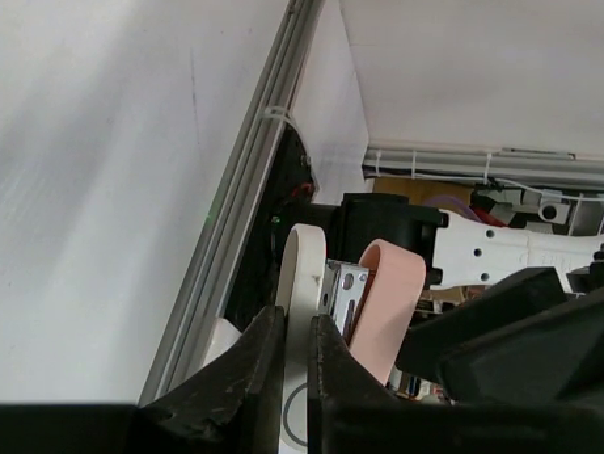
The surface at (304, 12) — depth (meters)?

approx. 0.542 m

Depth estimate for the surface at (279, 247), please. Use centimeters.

approx. 46.6 cm

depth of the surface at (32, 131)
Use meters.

approx. 0.234 m

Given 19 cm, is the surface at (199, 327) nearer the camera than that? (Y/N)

N

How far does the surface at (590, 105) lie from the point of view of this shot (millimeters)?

approx. 637 mm

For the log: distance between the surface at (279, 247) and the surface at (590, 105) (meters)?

approx. 0.449 m

